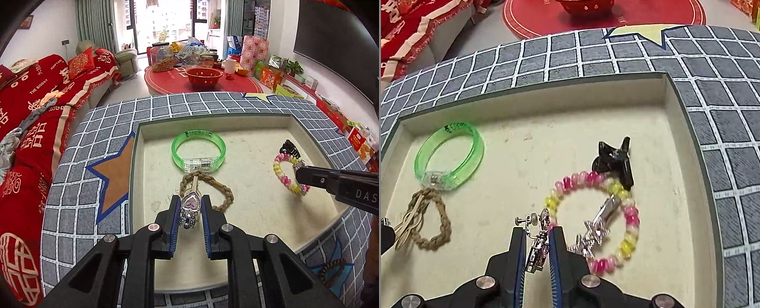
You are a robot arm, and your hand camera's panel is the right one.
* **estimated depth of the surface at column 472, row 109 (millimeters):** 223
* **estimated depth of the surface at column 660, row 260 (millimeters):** 139
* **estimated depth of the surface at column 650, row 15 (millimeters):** 552
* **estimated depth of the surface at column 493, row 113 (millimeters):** 226
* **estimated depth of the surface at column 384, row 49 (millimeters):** 886
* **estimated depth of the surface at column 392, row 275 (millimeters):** 155
